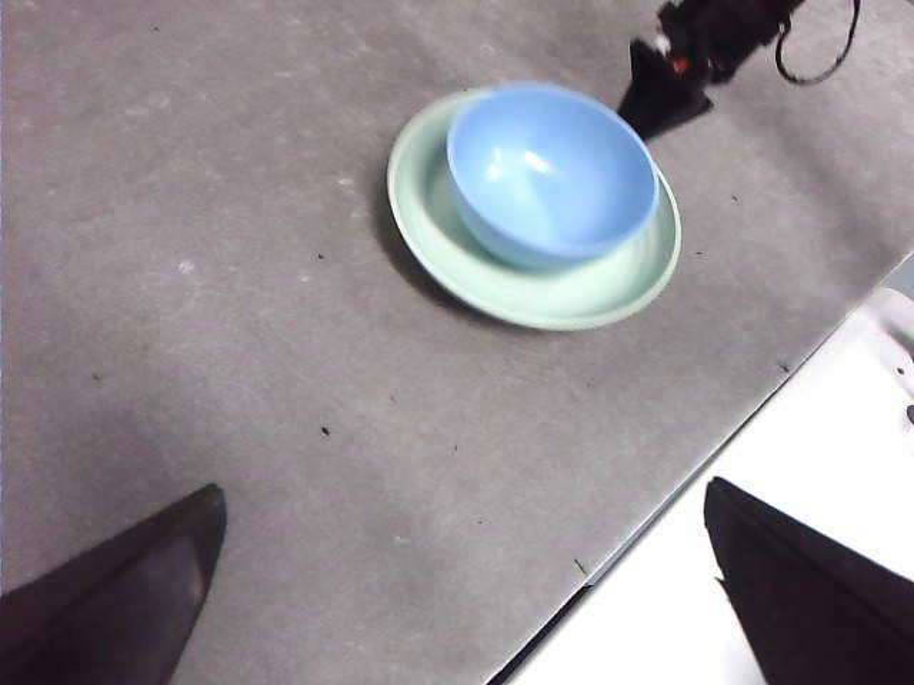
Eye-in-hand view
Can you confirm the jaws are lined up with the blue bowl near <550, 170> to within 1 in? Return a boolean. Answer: False
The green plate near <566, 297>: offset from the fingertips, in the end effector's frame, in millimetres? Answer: Measured from the fingertips in the gripper's own frame, the green plate near <566, 297> lies 66 mm right, 54 mm down and 319 mm forward.
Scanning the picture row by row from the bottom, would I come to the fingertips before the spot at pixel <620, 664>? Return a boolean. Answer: False.
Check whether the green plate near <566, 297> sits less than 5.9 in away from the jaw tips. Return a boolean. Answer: False
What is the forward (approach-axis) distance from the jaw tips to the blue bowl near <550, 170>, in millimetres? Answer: Counting only the direction the gripper points, the blue bowl near <550, 170> is ahead of the jaw tips by 385 mm.
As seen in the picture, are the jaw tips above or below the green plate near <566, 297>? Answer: The jaw tips appear below the green plate near <566, 297> in the picture.
